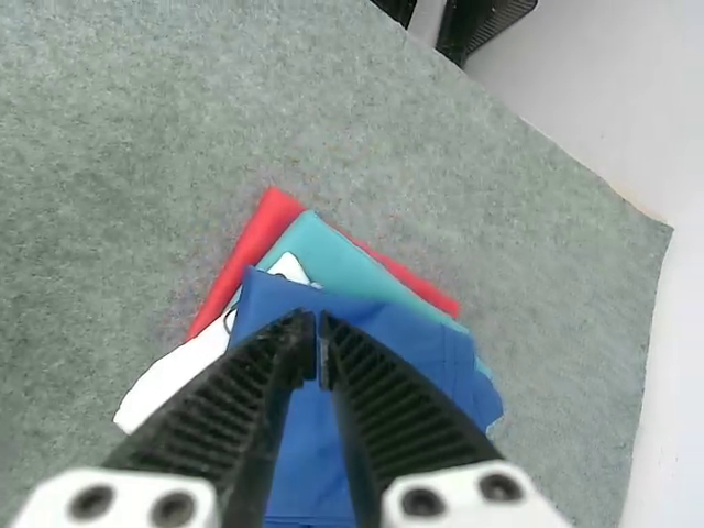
pixel [216, 435] depth estimate = 9 centimetres.
estimated depth of pixel [191, 215] = 33 centimetres.
pixel [660, 447] to pixel [191, 215] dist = 45 centimetres.
distance from camera to pixel [660, 447] = 46 centimetres.
